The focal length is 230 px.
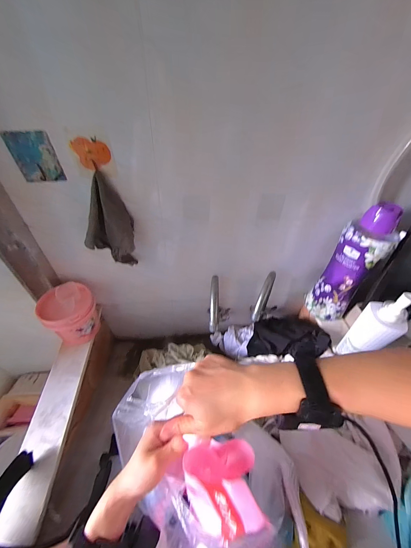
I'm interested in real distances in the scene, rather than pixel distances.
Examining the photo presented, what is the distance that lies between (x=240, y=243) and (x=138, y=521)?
0.60 meters

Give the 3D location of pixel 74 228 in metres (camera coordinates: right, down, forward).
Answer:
(-0.314, -0.109, 0.543)

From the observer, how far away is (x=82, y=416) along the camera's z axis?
0.59 metres

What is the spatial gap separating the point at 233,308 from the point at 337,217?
1.310ft

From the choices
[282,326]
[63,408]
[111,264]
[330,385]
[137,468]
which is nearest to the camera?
[330,385]

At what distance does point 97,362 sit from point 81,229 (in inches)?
15.16

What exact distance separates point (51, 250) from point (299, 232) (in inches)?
25.89

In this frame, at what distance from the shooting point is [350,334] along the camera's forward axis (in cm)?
57.1

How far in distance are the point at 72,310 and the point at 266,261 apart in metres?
0.54

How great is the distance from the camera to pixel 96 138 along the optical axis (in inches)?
15.69

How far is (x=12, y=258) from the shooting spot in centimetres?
52.6

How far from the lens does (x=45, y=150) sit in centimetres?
40.3

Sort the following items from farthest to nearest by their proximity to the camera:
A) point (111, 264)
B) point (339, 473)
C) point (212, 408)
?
point (111, 264), point (339, 473), point (212, 408)

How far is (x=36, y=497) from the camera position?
1.350ft

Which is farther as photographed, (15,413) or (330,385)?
(15,413)

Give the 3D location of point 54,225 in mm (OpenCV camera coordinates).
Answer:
(-347, -112, 518)

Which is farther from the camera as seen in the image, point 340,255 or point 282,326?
point 282,326

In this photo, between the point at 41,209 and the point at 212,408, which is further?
the point at 41,209

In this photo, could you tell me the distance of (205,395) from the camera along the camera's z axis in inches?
9.85

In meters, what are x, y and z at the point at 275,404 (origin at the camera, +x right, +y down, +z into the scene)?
(0.071, 0.131, 0.227)

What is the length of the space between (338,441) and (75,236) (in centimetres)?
69.3

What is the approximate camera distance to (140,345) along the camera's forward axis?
0.86 meters

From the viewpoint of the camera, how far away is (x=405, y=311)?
0.47 m
